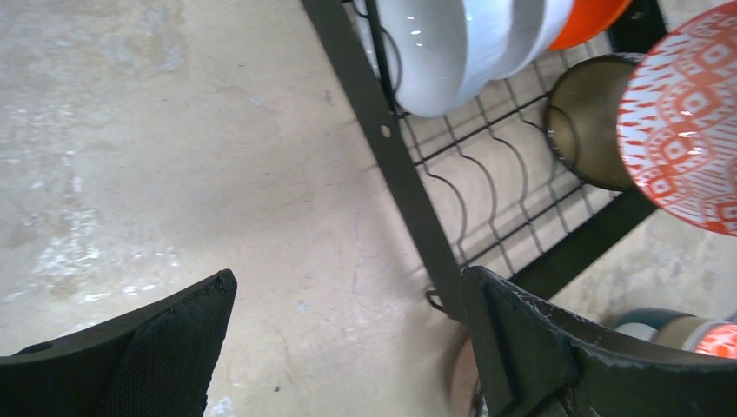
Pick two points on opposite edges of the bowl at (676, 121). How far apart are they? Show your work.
Real size: about 10.2 cm
Edges: (677, 29), (677, 215)
Size in pixels = 215 - 29 = 186 px
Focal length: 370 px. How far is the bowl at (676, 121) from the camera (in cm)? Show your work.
Depth = focal length * real size / size in pixels = 370 * 10.2 / 186 = 20.3 cm
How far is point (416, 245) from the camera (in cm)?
27.6
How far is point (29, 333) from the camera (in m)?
0.215
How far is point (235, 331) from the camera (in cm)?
25.6
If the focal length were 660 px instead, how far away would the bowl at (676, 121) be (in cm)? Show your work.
Depth = focal length * real size / size in pixels = 660 * 10.2 / 186 = 36.2 cm
